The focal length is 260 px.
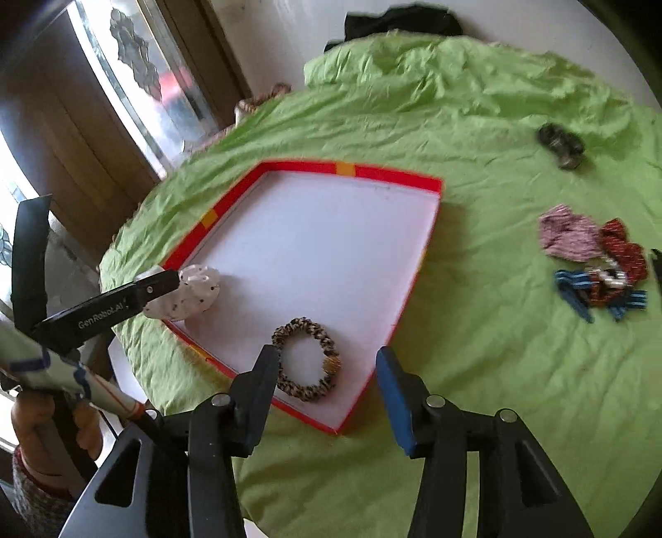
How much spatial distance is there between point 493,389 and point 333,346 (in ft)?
0.411

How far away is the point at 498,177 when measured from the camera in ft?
0.842

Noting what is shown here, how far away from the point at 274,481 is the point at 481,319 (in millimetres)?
203

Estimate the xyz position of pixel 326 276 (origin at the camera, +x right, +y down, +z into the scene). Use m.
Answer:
(0.000, -0.008, 0.227)

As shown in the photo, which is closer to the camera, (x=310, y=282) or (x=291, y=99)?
(x=310, y=282)

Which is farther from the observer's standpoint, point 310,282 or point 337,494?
point 310,282

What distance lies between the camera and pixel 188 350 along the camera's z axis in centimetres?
21.2

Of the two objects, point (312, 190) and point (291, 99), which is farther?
point (291, 99)

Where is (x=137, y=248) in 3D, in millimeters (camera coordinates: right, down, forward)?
(-329, -64, 349)

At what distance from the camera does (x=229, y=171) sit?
15.66 inches

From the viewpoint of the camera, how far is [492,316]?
6.90 inches

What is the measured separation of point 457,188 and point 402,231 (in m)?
0.108

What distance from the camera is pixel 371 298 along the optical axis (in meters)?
0.205

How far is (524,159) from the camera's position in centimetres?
26.7

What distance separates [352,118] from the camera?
1.392ft

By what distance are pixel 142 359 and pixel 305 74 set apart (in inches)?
31.40

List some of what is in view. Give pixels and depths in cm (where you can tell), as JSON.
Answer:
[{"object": "white scrunchie", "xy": [194, 289], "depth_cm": 20.9}, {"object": "dark scrunchie", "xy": [560, 140]}, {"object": "leopard-print scrunchie", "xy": [306, 360], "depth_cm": 18.3}, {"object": "tray", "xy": [389, 171], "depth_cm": 26.9}]

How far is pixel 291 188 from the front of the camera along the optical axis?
1.063ft
